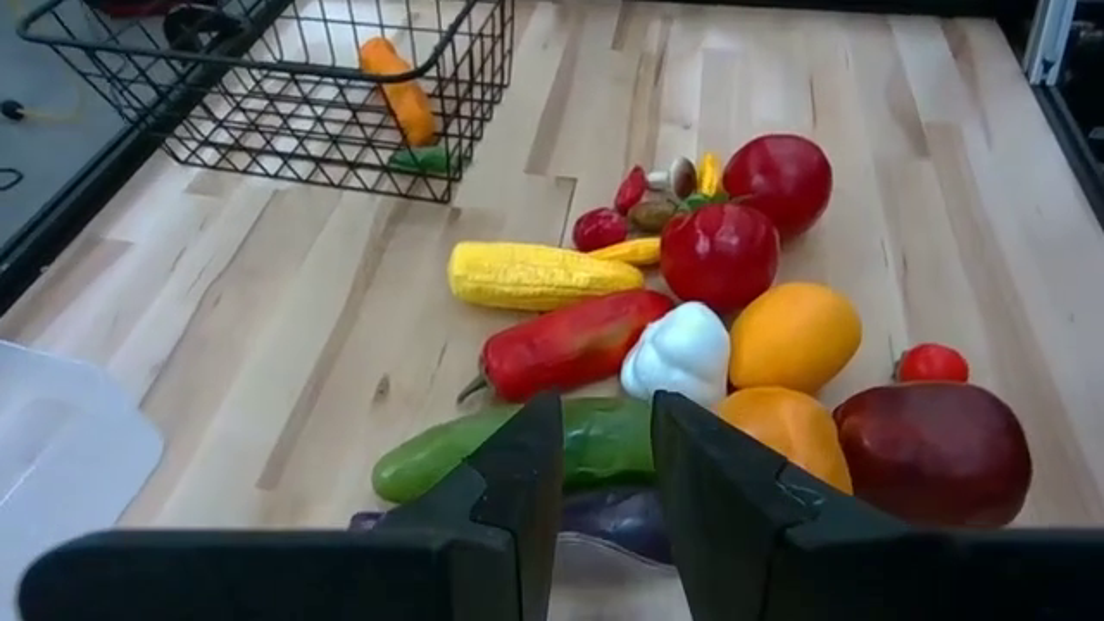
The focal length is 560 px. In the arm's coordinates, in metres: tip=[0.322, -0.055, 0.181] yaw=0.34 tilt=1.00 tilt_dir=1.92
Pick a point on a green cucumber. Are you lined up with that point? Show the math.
Green cucumber: at (435, 456)
Spot straight below the gripper: (584, 600)
Offset right in the image ≈ -0.071 m
Offset up in the image ≈ 0.058 m
Image right, in the arm's axes = (cos(yaw), sin(yaw)) = (cos(0.34), sin(0.34)) = (0.943, 0.333)
Image up, in the arm's axes = (-sin(yaw), cos(yaw)) = (-0.333, 0.943)
Move = offset right × image right + offset up × image up = -0.071 × (0.943, 0.333) + 0.058 × (-0.333, 0.943) = (-0.086, 0.031) m
Target = tip + move = (0.322, -0.055) + (-0.086, 0.031) = (0.236, -0.024) m
Length of the move = √((-0.086)² + 0.031²) = 0.091 m
Lined up (within 0.02 m)? 0.091 ≥ 0.02, so no
